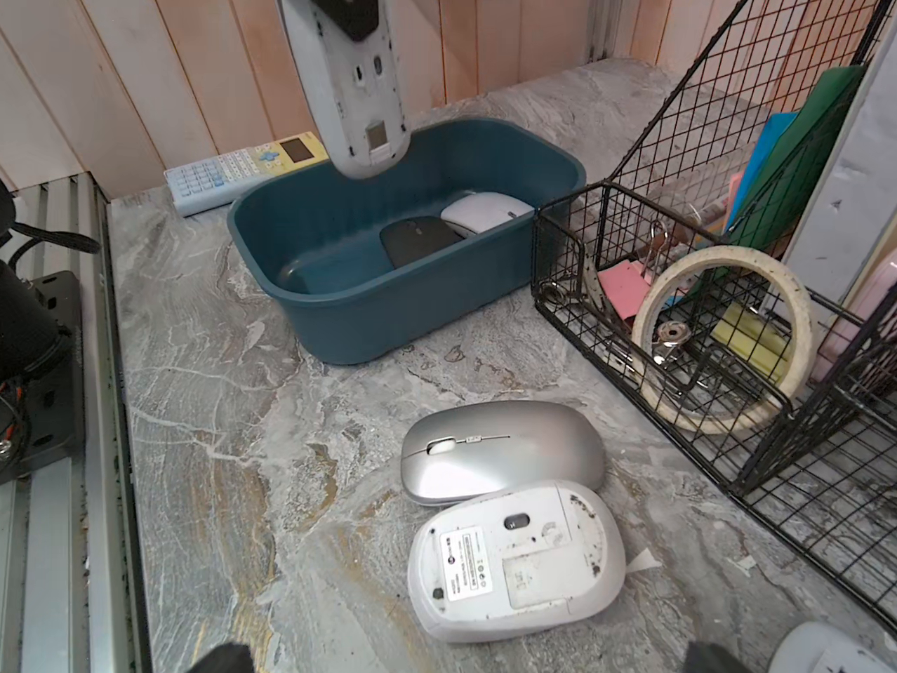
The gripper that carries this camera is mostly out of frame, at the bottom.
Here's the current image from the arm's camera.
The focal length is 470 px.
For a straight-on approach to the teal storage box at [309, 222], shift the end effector 14 cm left and 4 cm up.
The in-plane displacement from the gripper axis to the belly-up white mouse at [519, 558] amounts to 2 cm right and 6 cm down.
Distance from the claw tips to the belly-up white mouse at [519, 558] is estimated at 12 cm.
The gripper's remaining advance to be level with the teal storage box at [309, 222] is 34 cm.
